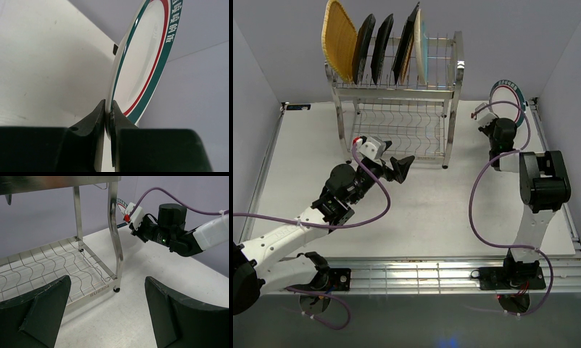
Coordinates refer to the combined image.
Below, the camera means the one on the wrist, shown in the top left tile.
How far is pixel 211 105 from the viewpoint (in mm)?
305

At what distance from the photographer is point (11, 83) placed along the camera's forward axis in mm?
175

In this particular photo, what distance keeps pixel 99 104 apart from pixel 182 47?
0.336 m

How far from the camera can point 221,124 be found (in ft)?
0.917

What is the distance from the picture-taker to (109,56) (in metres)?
0.328

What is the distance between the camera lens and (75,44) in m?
0.265

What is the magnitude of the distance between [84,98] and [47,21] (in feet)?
0.472

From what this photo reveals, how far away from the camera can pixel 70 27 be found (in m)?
0.266

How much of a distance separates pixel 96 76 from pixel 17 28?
0.478ft

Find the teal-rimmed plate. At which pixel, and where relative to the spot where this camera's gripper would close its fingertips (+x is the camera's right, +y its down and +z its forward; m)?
(143, 68), offset (0.049, -0.046, 0.059)

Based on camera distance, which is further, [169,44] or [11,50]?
[169,44]

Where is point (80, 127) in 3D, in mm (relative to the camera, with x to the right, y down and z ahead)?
(-19, 21, 77)

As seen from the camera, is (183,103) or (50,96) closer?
(50,96)

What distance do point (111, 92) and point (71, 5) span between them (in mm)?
254

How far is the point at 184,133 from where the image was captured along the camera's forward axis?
1.29 inches

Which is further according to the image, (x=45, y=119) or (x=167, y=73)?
(x=167, y=73)

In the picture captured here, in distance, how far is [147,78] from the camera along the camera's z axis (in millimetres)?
227

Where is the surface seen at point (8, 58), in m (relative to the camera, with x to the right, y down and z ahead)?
(-0.137, -0.038, 0.179)
